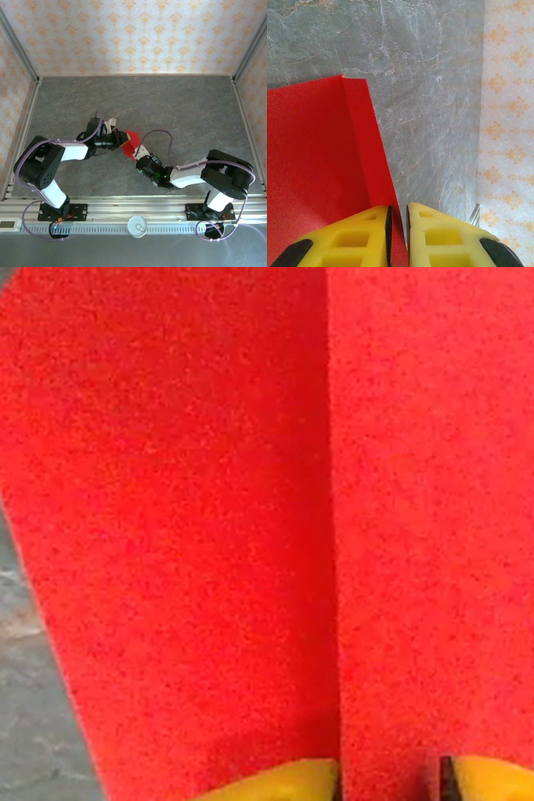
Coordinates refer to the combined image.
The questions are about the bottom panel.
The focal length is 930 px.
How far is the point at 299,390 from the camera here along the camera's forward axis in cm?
13.7

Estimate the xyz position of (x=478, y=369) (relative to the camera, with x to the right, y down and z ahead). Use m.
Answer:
(0.030, -0.023, 0.128)

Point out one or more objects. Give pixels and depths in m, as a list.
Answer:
- paper (225, 440): 0.133 m

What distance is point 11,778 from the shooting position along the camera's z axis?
116mm

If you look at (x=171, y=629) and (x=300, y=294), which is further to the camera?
(x=300, y=294)

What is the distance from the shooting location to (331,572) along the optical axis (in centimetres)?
12.8

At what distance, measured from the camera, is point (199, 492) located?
13.0cm

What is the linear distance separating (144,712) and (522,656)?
5.1 cm

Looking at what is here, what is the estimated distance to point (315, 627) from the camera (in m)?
0.124

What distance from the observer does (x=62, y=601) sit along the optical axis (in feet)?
0.406

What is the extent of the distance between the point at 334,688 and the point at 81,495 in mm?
42

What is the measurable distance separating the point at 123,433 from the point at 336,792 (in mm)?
65

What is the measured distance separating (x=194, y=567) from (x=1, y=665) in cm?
2.6

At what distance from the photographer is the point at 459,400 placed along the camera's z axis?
0.125 meters

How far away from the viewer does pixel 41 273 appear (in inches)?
5.57

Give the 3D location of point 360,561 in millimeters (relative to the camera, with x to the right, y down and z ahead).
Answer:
(11, 3, 108)
